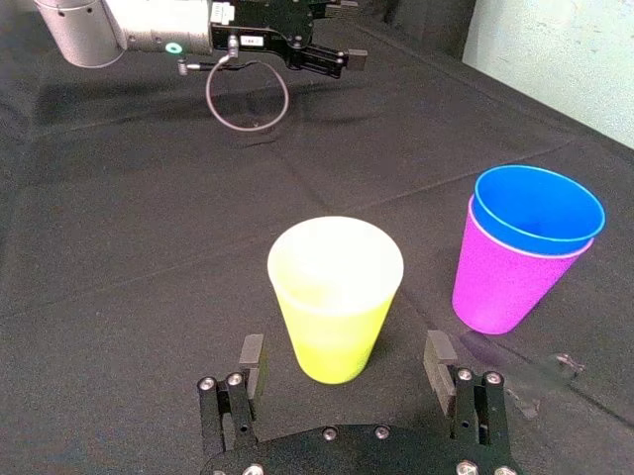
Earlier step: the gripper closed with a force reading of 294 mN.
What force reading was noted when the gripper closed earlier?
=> 294 mN
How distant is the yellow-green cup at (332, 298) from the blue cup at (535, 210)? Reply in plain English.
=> The actual distance between the blue cup at (535, 210) and the yellow-green cup at (332, 298) is close to 5.3 in.
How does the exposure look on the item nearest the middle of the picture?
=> Overexposed, washed out near the top
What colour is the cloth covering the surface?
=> Black
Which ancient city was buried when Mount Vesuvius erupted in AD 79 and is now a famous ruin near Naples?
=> Pompeii
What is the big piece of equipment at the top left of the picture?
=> A robot arm
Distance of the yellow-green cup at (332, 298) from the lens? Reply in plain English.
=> The yellow-green cup at (332, 298) is at a depth of 8.2 in.
